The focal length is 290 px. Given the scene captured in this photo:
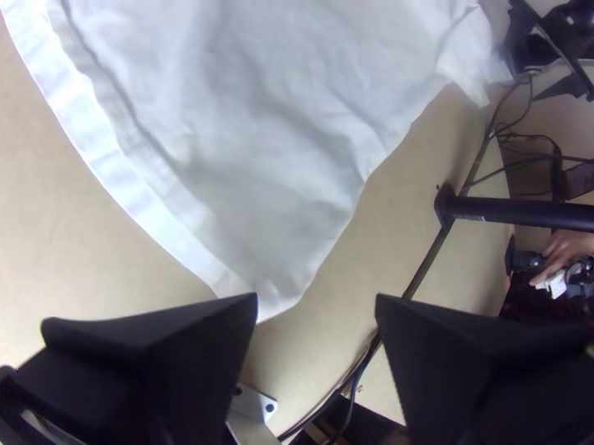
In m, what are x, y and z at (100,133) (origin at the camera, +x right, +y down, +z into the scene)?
(-0.119, -0.053, 0.135)

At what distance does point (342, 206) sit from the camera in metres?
0.234

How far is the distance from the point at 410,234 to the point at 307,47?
21.1cm

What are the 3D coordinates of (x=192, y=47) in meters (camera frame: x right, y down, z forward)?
(-0.072, -0.118, 0.157)

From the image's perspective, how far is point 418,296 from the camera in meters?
0.308

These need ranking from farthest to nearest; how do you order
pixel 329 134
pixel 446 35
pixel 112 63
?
1. pixel 446 35
2. pixel 329 134
3. pixel 112 63

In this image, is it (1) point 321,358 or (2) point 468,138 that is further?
(2) point 468,138

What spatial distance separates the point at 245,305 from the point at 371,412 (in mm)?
304

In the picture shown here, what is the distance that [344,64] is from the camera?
0.224 metres

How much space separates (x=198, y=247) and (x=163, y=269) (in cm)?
2.7

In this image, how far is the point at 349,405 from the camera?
0.852 feet

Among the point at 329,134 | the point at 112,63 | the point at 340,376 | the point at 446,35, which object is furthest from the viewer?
the point at 446,35

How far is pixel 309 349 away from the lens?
9.02 inches

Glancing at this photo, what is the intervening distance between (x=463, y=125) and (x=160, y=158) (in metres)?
0.385

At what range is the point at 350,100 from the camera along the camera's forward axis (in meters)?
0.230

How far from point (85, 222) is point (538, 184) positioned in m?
1.030

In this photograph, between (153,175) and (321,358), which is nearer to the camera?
(153,175)

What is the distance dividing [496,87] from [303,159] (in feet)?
1.652

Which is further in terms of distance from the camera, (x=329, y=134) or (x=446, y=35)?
(x=446, y=35)

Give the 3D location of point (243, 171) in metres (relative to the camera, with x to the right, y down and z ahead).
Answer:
(-0.036, -0.034, 0.187)

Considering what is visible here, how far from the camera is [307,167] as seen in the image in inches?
8.38

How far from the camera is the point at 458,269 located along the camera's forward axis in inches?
14.22

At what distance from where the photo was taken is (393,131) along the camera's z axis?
26.2 centimetres
